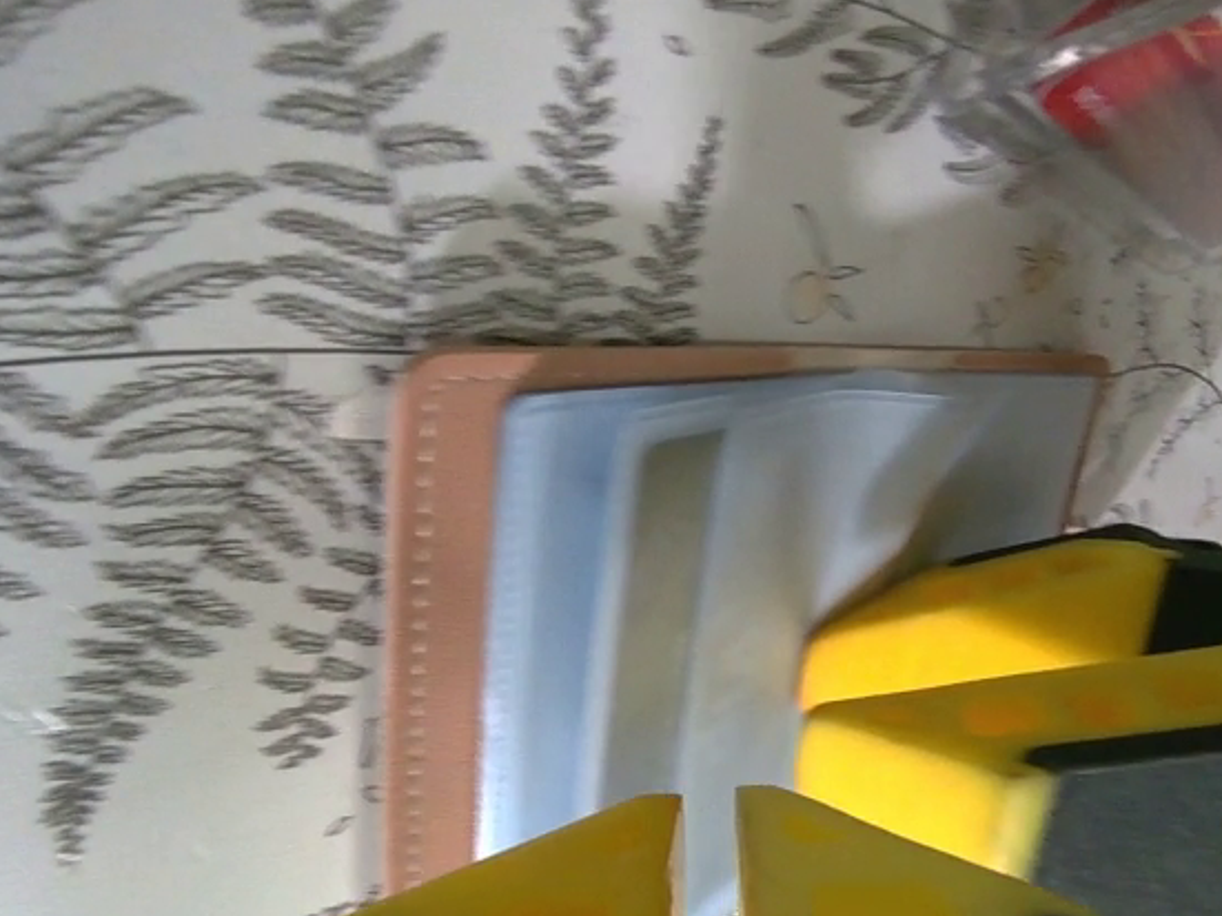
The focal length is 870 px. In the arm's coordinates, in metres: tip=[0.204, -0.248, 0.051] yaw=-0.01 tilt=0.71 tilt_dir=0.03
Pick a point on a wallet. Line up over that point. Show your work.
Wallet: at (630, 526)
Where the gripper would land: (561, 707)
Error right in the picture ≈ 0.013 m
Error up in the picture ≈ 0.022 m
Picture right, in the arm's axes = (cos(yaw), sin(yaw)) = (cos(-0.01), sin(-0.01)) = (1.000, -0.010)
Picture up, in the arm's axes = (-sin(yaw), cos(yaw)) = (0.010, 1.000)
Move = error right · picture right + error up · picture up = 0.013 · (1.000, -0.010) + 0.022 · (0.010, 1.000) = (0.013, 0.022) m
Target = tip + move = (0.204, -0.248) + (0.013, 0.022) = (0.217, -0.226) m
Length of the move = √(0.013² + 0.022²) = 0.026 m
Lined up to begin with (within 0.02 m)? 0.026 ≥ 0.02, so no
